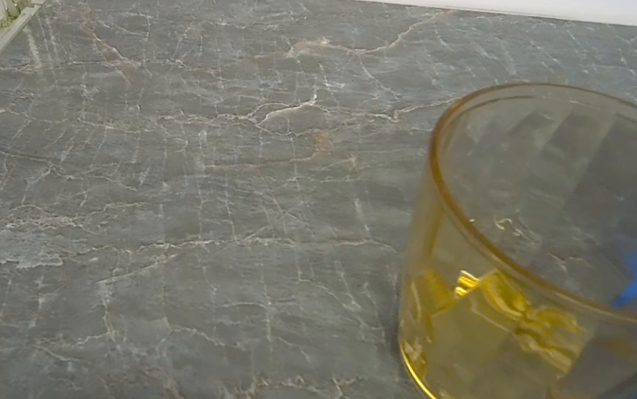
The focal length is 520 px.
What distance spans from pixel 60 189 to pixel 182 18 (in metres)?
0.171

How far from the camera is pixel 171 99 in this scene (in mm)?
307

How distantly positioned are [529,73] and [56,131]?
294 millimetres

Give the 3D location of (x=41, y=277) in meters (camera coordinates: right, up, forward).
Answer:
(-0.124, -0.033, 0.217)

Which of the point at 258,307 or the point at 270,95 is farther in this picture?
the point at 270,95

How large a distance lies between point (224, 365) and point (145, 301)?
44mm

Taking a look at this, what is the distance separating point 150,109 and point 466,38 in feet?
0.729

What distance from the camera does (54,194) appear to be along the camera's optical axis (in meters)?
0.247

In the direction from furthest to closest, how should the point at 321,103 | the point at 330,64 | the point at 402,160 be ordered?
1. the point at 330,64
2. the point at 321,103
3. the point at 402,160

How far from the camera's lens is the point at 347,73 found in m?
0.343

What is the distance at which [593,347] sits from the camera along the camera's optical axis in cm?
14.1

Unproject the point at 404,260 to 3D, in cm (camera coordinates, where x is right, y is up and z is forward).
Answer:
(3.6, -2.5, 25.1)

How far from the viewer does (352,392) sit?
0.207 meters

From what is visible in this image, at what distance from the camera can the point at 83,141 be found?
10.85 inches

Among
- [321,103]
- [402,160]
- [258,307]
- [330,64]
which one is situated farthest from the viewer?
[330,64]

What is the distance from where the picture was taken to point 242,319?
219 millimetres

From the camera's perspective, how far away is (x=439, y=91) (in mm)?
341

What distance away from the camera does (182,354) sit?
205mm

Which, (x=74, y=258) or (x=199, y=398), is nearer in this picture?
(x=199, y=398)

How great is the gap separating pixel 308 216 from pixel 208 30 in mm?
173

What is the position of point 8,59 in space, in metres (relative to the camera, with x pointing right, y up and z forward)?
(-0.208, 0.088, 0.317)

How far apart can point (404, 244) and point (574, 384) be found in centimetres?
10.7
